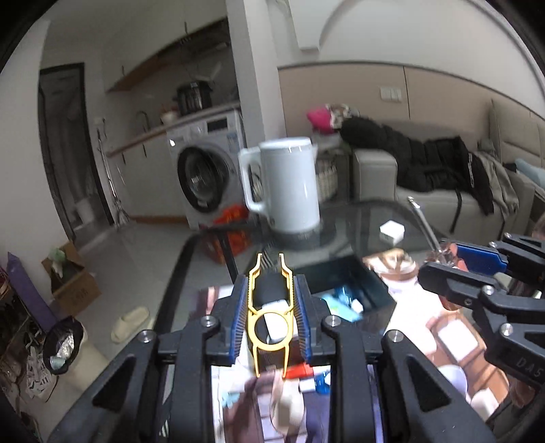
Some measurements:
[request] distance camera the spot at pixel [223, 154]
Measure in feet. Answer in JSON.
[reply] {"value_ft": 4}
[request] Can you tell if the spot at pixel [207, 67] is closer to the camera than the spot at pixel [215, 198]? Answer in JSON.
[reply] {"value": false}
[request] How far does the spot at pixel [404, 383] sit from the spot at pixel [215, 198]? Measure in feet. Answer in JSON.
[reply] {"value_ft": 4}
